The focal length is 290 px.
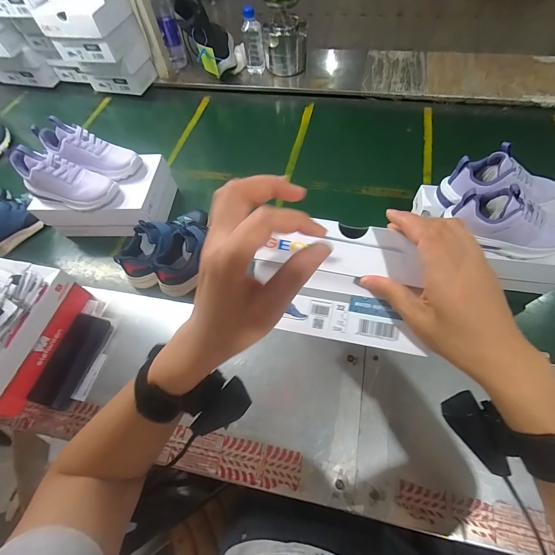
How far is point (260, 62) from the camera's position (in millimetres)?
954

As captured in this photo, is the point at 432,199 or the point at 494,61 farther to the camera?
the point at 494,61

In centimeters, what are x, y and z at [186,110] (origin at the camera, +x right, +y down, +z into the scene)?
(-34.6, -63.6, 113.2)

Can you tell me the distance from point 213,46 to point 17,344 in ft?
3.020

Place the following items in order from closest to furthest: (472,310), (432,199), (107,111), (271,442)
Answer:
1. (472,310)
2. (271,442)
3. (432,199)
4. (107,111)

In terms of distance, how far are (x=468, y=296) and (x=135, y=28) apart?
115.3 cm

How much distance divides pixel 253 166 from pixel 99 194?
2.451 feet

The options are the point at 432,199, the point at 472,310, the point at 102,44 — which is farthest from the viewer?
the point at 102,44

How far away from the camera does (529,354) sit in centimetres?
21.9

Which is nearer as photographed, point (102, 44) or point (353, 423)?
point (353, 423)

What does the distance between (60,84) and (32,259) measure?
76.7cm

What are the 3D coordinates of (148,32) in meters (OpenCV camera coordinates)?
(-0.385, -0.731, 0.894)

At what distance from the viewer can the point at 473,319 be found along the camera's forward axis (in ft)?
0.695

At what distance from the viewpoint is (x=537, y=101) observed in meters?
0.808

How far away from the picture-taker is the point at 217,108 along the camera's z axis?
1.075 meters

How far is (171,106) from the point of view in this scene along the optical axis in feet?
3.610

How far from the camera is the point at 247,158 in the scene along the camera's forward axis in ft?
3.991

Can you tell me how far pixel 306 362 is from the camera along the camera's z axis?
496mm

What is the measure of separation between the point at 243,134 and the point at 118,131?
449 millimetres

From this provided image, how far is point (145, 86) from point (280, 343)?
97.4 cm

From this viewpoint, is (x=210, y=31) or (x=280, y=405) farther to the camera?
(x=210, y=31)

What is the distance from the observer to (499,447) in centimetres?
24.2

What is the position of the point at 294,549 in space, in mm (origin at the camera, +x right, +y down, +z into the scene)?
(15, 228, 238)
